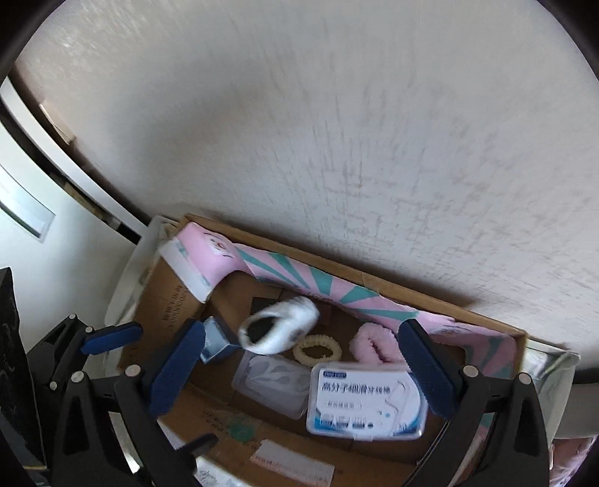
For this image, is the camera closer to the spot at pixel column 163, row 133 or not, when compared with the spot at pixel column 399, row 163? (Y/N)

N

Locate a textured white wall with one point.

column 337, row 131

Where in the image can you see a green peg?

No green peg visible

Length of the straight line joining the spot at pixel column 204, row 115 and the spot at pixel column 352, row 218 in cm? Number only.

8.9

